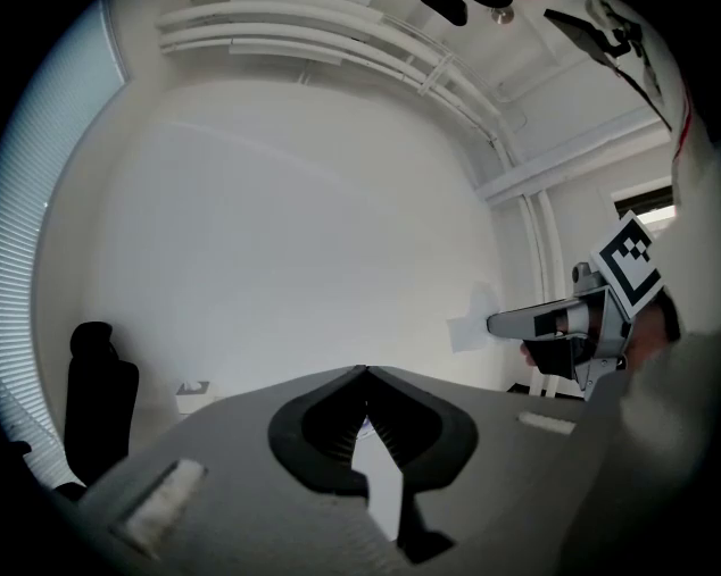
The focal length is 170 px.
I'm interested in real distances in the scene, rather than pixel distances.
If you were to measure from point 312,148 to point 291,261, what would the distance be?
2.027 ft

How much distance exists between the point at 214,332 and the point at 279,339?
25.0 cm

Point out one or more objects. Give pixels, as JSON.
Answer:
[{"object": "wet wipe", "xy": [472, 328]}]

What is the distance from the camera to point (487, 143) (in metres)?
1.262

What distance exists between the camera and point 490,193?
1239 millimetres

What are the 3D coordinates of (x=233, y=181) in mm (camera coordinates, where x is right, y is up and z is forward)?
(-550, 460, 568)

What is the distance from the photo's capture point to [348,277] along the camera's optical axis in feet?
2.413

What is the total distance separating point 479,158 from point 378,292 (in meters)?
2.069

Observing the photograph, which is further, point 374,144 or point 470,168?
point 470,168

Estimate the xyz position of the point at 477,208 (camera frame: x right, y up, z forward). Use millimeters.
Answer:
(1012, 689, 1236)

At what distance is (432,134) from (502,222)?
3.695ft

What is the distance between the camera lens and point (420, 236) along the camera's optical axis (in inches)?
36.29

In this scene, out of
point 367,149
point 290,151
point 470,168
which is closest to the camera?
point 290,151

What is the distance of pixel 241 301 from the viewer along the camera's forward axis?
0.565 m

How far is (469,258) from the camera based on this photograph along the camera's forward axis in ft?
3.594

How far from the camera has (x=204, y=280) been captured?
1.682ft

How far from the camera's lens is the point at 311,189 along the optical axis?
0.701 metres

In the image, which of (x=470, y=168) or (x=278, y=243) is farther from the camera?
(x=470, y=168)
